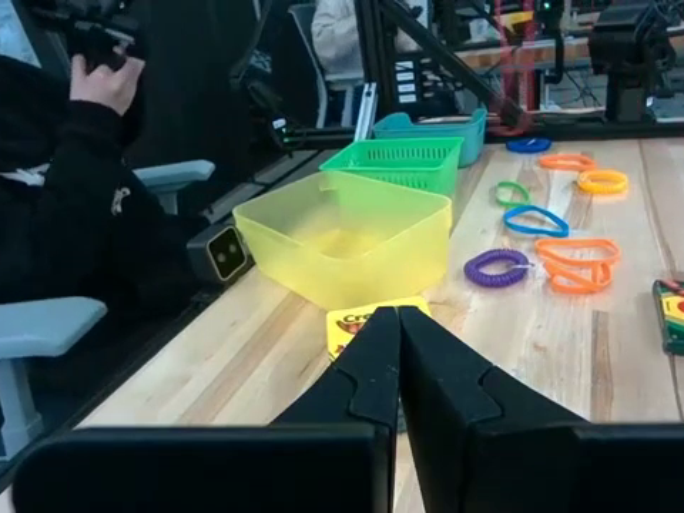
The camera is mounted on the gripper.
Q1. The spot at (x=217, y=346) and the spot at (x=201, y=411): which one is nearer to the camera?
A1. The spot at (x=201, y=411).

Q2. Distance between the spot at (x=545, y=453) and the spot at (x=409, y=329) please
Use cm.
A2. 4.9 centimeters.

Q3. Who is nearer to the camera, the spot at (x=640, y=101) or the spot at (x=545, y=453)?
A3. The spot at (x=545, y=453).

Q4. In three-dimensional space, how far apart are the spot at (x=640, y=101) and the spot at (x=559, y=123), in cm?
A4. 10.5 centimeters.

Q5. Does the gap between the lens and the spot at (x=559, y=123) exceed 42 centimeters?
A5. Yep.

Q6. Estimate how far from the lens the spot at (x=409, y=329) is. Use cm.
A6. 9.0 centimeters.

